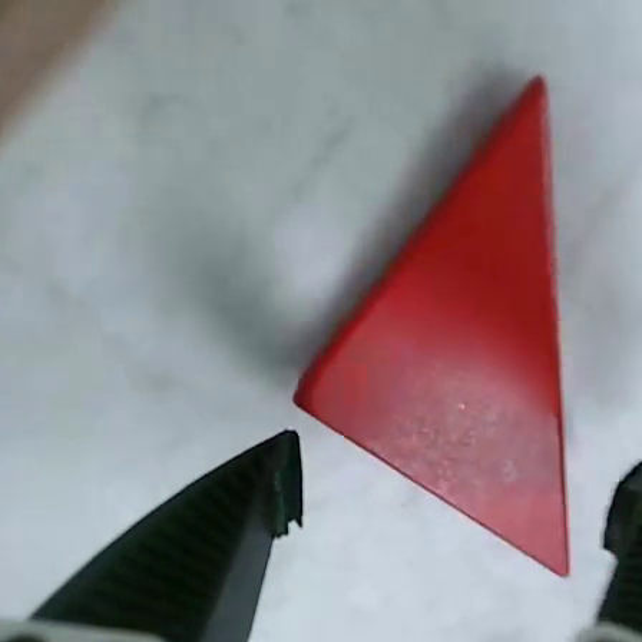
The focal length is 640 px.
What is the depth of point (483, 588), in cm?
15.2
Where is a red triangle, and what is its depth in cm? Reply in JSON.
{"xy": [472, 360], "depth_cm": 11.8}
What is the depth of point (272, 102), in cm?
10.7
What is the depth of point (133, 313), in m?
0.127
